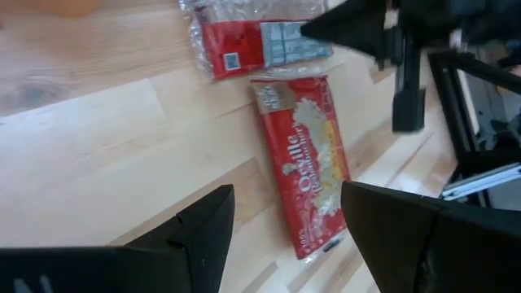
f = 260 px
Input: pointing line of jaws within 3.3 centimetres of the red popcorn bag seen at 264,28
Output: no
